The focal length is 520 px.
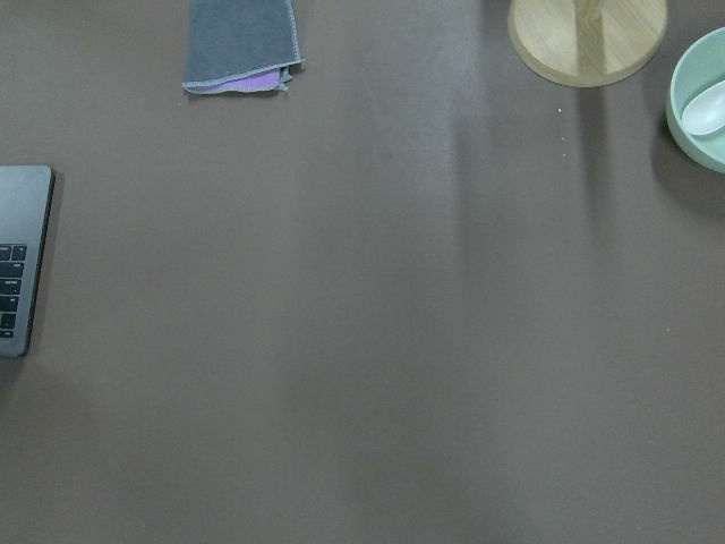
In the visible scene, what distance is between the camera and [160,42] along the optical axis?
1.983 ft

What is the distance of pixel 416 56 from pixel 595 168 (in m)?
0.215

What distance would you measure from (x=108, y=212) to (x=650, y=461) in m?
0.585

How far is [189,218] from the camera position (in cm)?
55.6

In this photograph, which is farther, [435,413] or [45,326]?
[45,326]

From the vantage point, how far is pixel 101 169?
584mm

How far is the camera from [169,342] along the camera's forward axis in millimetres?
533

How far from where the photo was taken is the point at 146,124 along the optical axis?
586 millimetres

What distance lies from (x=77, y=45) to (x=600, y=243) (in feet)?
2.053

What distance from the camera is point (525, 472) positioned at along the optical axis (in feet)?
1.505

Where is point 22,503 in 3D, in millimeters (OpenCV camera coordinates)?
(-345, 235, 525)

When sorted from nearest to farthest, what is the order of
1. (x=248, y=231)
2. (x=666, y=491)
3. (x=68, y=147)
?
(x=666, y=491) < (x=248, y=231) < (x=68, y=147)

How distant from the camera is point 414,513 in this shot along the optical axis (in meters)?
0.466

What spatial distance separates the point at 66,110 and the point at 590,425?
0.649 m

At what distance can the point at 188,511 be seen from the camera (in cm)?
49.8

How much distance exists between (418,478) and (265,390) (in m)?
0.165

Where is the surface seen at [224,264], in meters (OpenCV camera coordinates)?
(-0.143, -0.006, 0.540)

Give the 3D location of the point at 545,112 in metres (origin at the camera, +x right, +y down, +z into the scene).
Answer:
(0.179, -0.156, 0.517)

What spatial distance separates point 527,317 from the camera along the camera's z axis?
48.3 centimetres

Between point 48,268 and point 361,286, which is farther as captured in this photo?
point 48,268

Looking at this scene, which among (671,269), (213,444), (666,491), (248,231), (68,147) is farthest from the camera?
(68,147)

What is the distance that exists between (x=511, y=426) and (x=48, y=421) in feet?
1.516

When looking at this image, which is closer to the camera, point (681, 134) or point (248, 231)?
point (681, 134)
